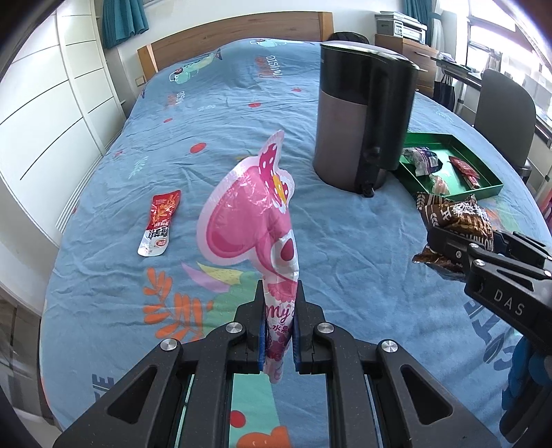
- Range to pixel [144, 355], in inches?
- 7.9in
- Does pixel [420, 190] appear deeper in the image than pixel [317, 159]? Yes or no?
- No
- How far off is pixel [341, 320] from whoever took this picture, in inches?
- 8.4in
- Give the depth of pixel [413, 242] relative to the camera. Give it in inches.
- 10.0in
